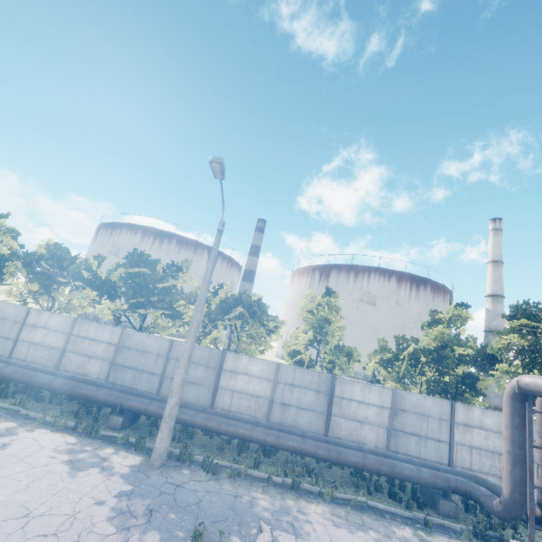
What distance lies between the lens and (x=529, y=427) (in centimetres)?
866

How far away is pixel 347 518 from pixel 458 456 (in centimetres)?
789

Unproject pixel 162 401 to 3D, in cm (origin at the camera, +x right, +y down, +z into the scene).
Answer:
(-484, 584, 1235)

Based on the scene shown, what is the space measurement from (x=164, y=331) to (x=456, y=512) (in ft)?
54.5

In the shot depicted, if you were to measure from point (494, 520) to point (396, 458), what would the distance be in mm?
3352

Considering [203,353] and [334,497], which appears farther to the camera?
[203,353]

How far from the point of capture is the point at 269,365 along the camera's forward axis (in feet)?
47.4

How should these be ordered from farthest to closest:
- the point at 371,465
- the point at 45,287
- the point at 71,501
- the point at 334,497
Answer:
1. the point at 45,287
2. the point at 371,465
3. the point at 334,497
4. the point at 71,501

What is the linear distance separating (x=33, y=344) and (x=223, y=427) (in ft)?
40.1

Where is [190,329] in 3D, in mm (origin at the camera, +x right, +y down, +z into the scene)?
(-2969, 2168, 10196)

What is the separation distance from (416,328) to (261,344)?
228 ft

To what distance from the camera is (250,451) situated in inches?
471

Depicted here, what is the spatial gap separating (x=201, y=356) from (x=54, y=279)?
15.0m

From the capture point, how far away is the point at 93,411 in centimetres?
1222

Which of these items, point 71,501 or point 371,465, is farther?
point 371,465

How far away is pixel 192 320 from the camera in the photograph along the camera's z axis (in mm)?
10276

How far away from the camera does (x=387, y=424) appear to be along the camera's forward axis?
13.4 metres

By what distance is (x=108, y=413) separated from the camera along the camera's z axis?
1283 cm

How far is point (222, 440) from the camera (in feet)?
37.5

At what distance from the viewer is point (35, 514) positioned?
6123 millimetres

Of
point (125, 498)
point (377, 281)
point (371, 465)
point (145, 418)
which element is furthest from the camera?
point (377, 281)

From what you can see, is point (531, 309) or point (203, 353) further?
point (531, 309)

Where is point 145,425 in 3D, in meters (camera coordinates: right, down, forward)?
(-5.58, 6.93, 12.36)
